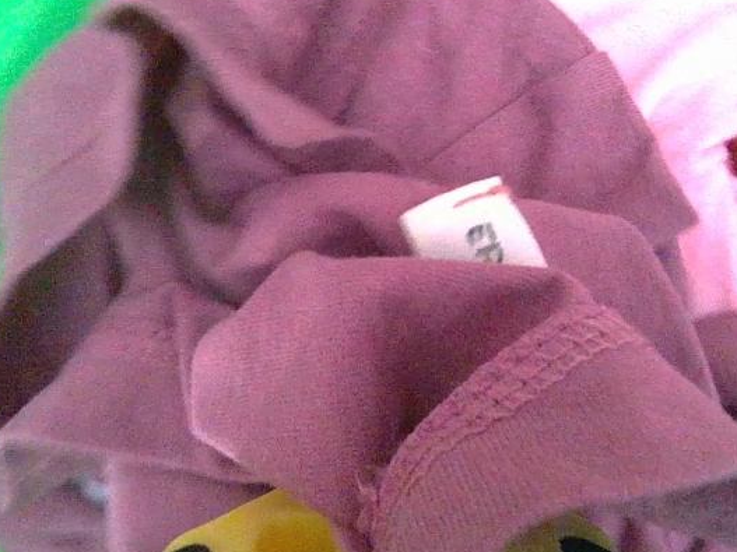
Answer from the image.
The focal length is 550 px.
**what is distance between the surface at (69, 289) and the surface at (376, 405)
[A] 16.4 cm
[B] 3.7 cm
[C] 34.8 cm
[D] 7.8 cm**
[D] 7.8 cm

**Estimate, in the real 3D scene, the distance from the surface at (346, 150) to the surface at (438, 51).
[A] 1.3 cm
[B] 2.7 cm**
[B] 2.7 cm

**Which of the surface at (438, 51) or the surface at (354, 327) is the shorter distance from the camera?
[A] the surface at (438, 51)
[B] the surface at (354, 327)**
[B] the surface at (354, 327)

